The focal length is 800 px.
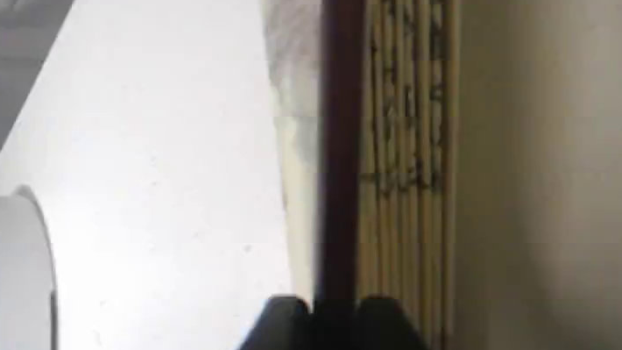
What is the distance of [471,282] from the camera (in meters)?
0.160

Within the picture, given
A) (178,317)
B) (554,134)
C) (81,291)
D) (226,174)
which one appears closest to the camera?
(554,134)

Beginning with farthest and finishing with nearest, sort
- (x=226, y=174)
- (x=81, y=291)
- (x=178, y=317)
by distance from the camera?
(x=81, y=291)
(x=178, y=317)
(x=226, y=174)

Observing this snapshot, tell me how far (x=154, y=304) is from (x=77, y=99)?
0.447 ft

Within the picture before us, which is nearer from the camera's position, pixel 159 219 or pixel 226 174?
pixel 226 174

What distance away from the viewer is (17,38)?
1.706 meters

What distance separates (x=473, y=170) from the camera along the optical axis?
0.158 meters

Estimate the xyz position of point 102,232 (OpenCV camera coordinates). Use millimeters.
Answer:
(-96, 26, 370)

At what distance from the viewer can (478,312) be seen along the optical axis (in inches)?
6.24

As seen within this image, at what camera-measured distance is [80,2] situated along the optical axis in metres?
0.389

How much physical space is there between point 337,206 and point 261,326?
0.77 inches

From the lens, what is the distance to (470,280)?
0.525 feet

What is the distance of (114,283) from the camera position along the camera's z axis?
0.354 metres

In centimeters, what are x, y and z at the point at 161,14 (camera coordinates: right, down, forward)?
(-5.6, -6.0, 29.6)

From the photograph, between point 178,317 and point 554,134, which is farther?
point 178,317

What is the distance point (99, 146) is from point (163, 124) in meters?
0.082

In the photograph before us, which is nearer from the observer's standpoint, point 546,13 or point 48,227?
point 546,13

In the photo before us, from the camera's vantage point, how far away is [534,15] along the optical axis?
0.472 feet

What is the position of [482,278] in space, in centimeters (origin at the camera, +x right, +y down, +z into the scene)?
(3.4, 2.1, 15.7)

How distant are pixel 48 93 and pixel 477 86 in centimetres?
34.4

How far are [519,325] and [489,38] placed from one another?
0.055 m

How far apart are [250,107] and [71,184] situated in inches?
8.11

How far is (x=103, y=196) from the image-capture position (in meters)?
0.365
